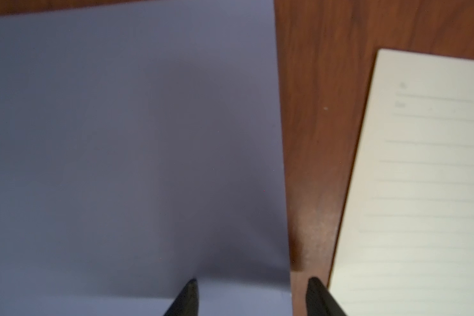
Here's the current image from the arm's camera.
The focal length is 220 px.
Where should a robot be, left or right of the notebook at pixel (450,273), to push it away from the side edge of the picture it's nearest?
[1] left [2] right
[2] right
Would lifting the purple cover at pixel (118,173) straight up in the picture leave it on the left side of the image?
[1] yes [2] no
[1] yes
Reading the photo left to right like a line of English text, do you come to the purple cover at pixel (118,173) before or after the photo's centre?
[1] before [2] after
[1] before
